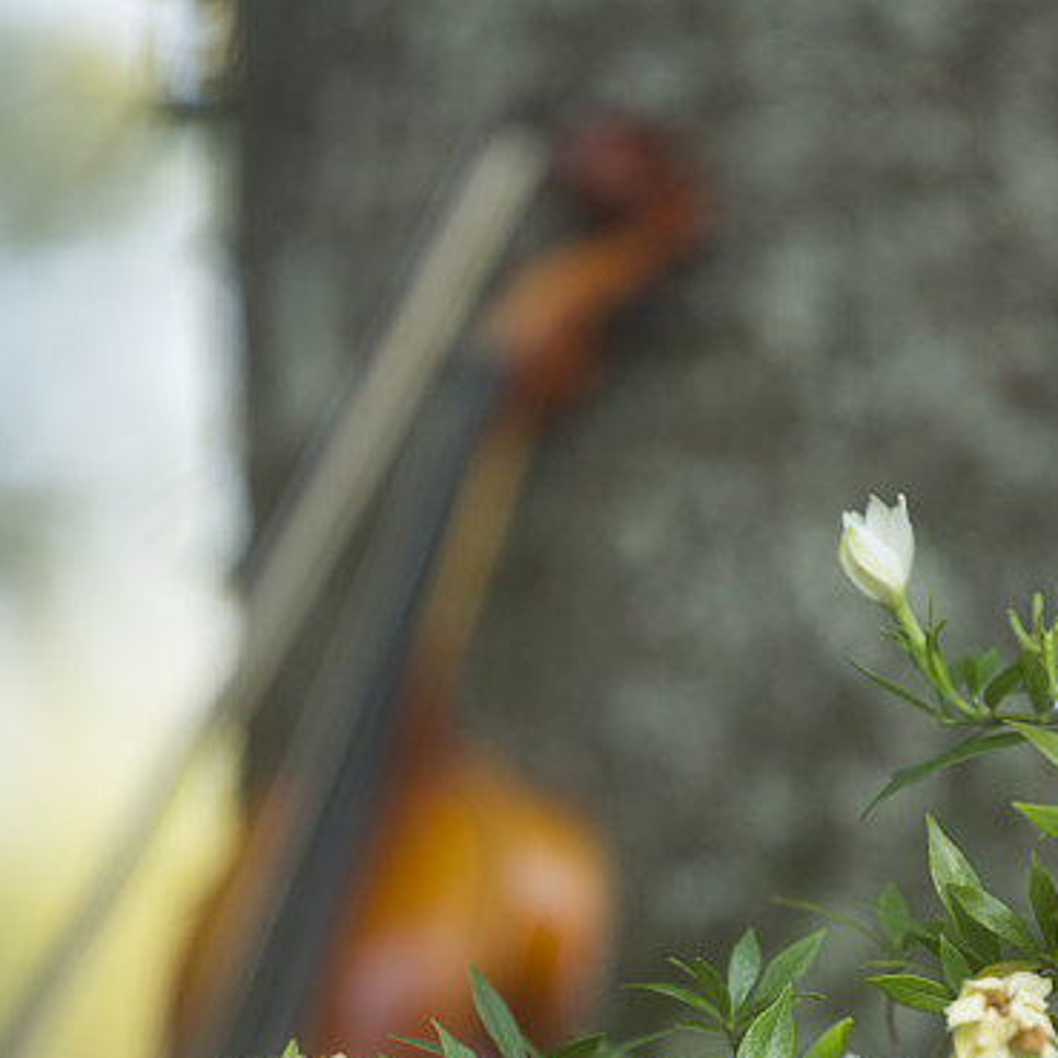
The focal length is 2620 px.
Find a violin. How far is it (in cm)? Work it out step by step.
Location: (399, 761)
Opposite edges: (322, 1053), (623, 124)
Size in pixels = √((623 − 322)² + (1053 − 124)²) = 977 px
Actual size ≈ 39.7 cm
Depth = focal length × actual size ÷ size in pixels = 2620 × 39.7 ÷ 977 = 106.5 cm
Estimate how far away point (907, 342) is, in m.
1.080
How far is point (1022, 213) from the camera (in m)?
1.080
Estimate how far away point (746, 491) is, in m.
1.091
